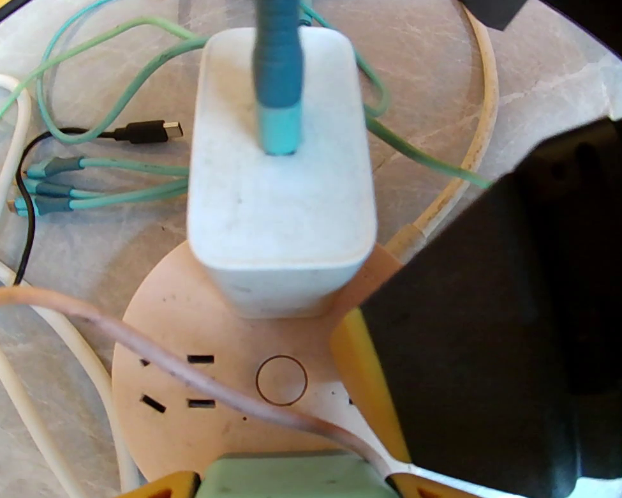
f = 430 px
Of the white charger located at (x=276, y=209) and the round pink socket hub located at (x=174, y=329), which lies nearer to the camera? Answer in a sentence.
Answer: Between the white charger located at (x=276, y=209) and the round pink socket hub located at (x=174, y=329), the one closer to the camera is the white charger.
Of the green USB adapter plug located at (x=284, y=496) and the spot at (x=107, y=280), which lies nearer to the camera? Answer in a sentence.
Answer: Between the green USB adapter plug located at (x=284, y=496) and the spot at (x=107, y=280), the one closer to the camera is the green USB adapter plug located at (x=284, y=496).
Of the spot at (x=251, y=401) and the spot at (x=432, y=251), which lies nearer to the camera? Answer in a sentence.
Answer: Between the spot at (x=251, y=401) and the spot at (x=432, y=251), the one closer to the camera is the spot at (x=432, y=251).
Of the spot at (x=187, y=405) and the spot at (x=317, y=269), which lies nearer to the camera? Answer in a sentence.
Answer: Between the spot at (x=187, y=405) and the spot at (x=317, y=269), the one closer to the camera is the spot at (x=317, y=269).
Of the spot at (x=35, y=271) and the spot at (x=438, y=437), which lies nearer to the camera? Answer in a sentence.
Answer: Between the spot at (x=35, y=271) and the spot at (x=438, y=437), the one closer to the camera is the spot at (x=438, y=437).
